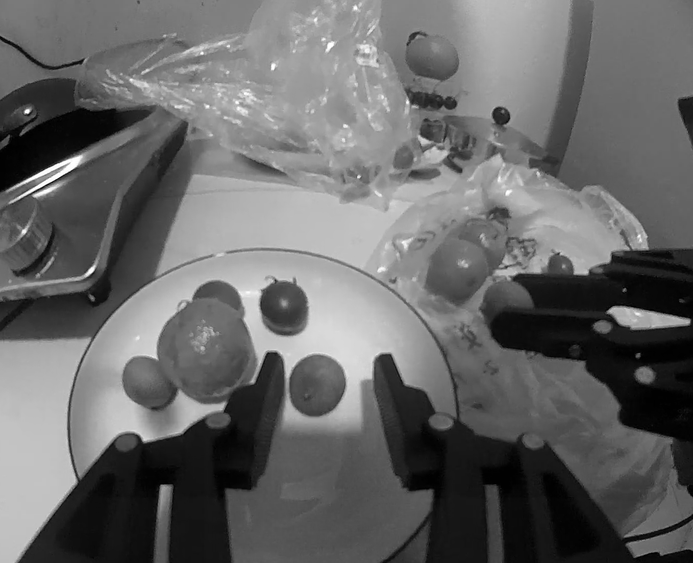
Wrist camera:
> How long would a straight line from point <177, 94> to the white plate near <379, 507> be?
~37.5 centimeters.
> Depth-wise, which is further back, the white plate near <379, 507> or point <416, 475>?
The white plate near <379, 507>.
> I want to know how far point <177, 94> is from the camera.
~25.0 centimeters.
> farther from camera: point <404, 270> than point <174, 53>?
No.
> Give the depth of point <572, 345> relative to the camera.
~9.1 centimeters.
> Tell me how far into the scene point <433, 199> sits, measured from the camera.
~21.6 centimeters.
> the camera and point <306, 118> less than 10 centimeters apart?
No.
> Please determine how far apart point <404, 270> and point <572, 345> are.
~12.6 centimeters.
